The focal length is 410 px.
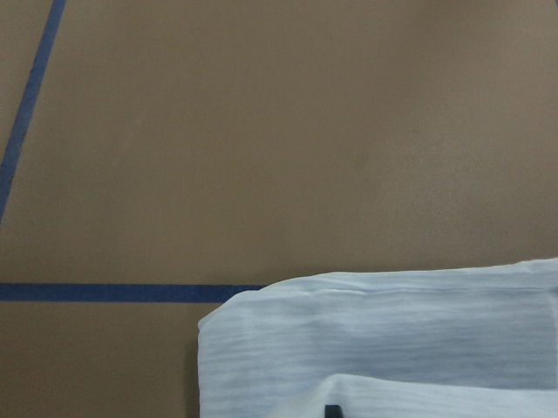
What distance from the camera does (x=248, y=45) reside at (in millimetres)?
331

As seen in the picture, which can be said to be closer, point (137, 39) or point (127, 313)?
point (127, 313)

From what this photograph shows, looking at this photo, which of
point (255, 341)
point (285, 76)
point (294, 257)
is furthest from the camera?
point (285, 76)

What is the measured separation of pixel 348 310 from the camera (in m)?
0.23

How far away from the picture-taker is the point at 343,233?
0.26 metres

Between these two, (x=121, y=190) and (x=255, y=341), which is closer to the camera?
(x=255, y=341)

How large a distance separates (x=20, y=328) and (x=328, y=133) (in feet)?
0.75

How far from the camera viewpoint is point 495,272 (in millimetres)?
241

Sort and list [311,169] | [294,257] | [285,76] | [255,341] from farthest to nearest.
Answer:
[285,76], [311,169], [294,257], [255,341]

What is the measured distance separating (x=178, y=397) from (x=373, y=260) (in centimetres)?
13.7

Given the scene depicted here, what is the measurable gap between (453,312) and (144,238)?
190 millimetres

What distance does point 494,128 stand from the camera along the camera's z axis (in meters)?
0.30

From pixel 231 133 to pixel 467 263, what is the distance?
181mm

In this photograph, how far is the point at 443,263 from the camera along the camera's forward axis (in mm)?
253

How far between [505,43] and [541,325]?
0.24 meters

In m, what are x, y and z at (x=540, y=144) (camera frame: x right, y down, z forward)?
(0.192, -0.049, 0.297)

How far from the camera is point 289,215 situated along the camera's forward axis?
266 millimetres

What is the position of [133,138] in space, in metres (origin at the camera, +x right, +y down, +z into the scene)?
(-0.103, -0.052, 0.288)

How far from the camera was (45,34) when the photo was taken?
330 mm

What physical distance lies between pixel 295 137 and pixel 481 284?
15.4 cm

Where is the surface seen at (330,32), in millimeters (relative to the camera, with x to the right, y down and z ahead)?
(42, -150, 341)

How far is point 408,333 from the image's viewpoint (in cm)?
22.4
